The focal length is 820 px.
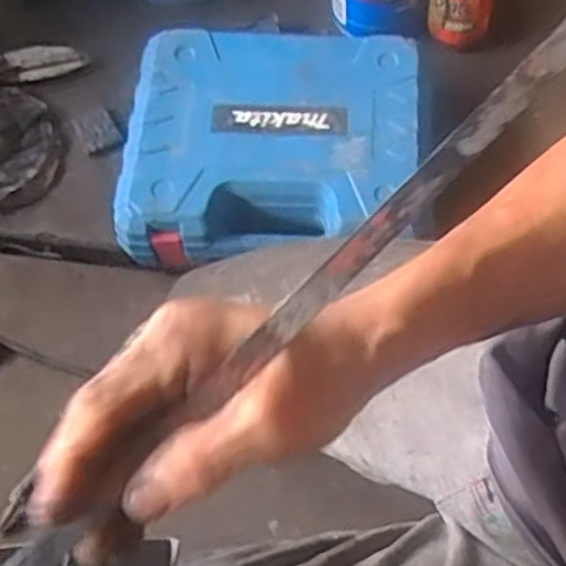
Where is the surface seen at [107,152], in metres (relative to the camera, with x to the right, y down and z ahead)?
(-0.172, -0.129, 0.828)

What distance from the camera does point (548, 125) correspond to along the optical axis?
33.18 inches

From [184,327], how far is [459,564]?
19.3 centimetres

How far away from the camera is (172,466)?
0.915 feet

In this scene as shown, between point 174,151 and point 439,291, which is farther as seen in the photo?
point 174,151

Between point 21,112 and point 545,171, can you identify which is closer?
point 545,171

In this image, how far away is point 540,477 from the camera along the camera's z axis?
38.8 centimetres

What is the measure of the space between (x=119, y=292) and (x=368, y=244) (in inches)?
19.76

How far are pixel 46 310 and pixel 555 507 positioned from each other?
51.5cm

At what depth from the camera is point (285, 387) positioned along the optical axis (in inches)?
11.23

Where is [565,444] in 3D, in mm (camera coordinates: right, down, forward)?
(143, 82, 403)

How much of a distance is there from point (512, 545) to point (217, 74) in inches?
21.09

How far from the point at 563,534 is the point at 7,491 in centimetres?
50.2

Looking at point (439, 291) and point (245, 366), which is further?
point (439, 291)

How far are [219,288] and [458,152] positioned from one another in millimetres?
344

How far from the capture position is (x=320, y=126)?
747 mm

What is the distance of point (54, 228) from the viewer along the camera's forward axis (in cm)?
80.0

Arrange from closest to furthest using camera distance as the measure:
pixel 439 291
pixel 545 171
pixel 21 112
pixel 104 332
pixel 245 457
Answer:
pixel 245 457 < pixel 439 291 < pixel 545 171 < pixel 104 332 < pixel 21 112

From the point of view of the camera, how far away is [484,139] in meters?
0.294

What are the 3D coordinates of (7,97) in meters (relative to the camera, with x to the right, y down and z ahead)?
(-0.277, -0.188, 0.860)

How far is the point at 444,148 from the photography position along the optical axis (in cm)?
29.0

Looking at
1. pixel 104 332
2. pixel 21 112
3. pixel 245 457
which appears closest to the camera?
pixel 245 457

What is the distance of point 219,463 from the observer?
277mm
